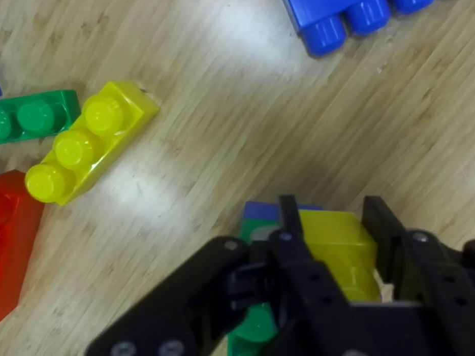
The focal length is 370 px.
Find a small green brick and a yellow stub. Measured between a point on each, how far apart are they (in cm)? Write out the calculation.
Small green brick: at (33, 116), depth ~ 25.3 cm
Yellow stub: at (118, 110), depth ~ 23.5 cm
Offset in the image plane ~ 6.5 cm
Depth offset = 25.3 - 23.5 = 1.8 cm
Straight-line distance = sqrt(offset in the image plane**2 + depth offset**2) = sqrt(6.5**2 + 1.8**2) = 6.7 cm
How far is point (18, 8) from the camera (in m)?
0.272
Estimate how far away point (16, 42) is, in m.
0.278
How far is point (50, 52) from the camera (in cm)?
27.9
